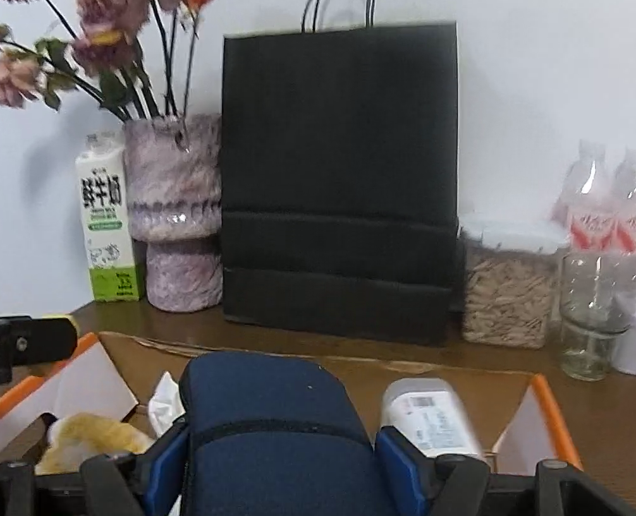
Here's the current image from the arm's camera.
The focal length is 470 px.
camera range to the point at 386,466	10.6 cm
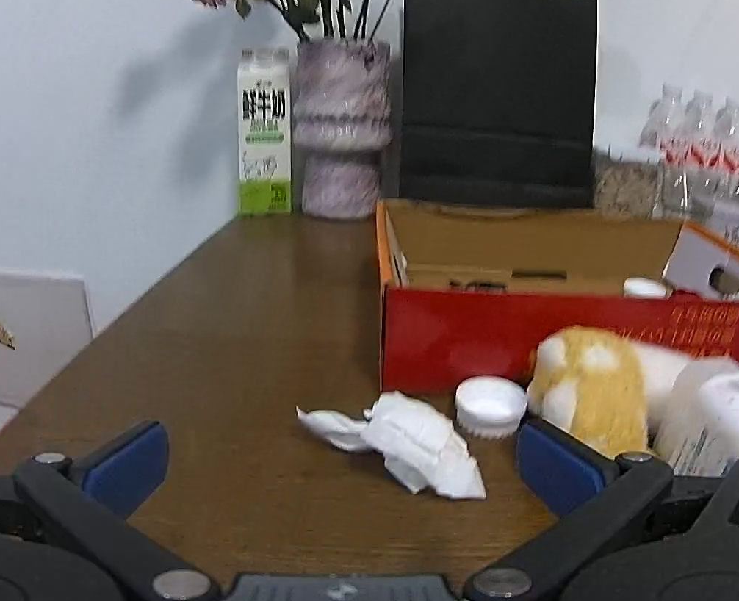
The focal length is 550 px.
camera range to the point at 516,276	53.3 cm
